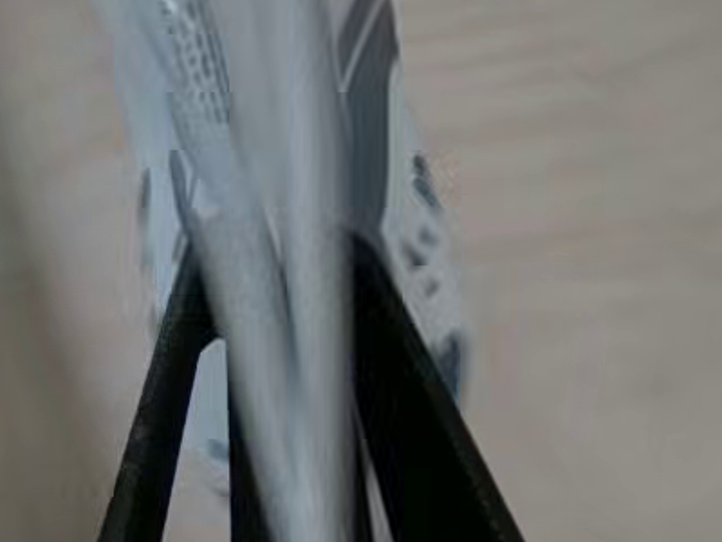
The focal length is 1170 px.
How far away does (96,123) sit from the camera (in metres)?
0.277

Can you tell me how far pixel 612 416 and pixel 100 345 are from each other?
106 mm

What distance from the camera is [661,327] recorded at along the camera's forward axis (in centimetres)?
24.1

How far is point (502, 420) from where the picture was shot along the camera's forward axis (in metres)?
0.229

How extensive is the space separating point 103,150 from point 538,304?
10.7cm

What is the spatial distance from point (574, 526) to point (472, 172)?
83 millimetres

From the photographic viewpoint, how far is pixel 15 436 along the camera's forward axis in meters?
1.081

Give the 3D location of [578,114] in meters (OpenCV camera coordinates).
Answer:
(0.048, -0.035, 0.271)

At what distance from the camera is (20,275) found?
118.2 cm

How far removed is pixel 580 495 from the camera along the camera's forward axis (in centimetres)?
22.0

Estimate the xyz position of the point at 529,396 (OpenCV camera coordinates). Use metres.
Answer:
(0.032, 0.024, 0.231)

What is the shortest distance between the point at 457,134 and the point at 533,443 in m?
0.077

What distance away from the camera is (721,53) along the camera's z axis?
0.925 feet

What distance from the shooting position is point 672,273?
0.814 feet

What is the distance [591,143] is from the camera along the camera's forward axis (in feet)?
0.877

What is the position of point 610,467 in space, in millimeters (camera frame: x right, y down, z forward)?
(45, 36, 223)
